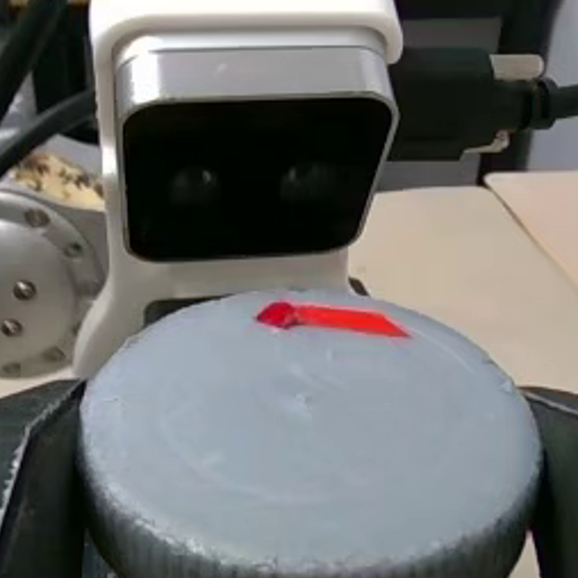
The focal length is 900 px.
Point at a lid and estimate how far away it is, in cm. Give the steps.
Pixel: (312, 463)
Endpoints: (83, 469), (538, 469)
Size in the image = 538 − 83 = 455 px
Real size ≈ 4.3 cm
Distance = focal length × real size / size in the image = 900 × 4.3 / 455 = 8.5 cm
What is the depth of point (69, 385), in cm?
9.9
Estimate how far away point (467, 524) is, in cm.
7.9
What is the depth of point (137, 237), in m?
0.154
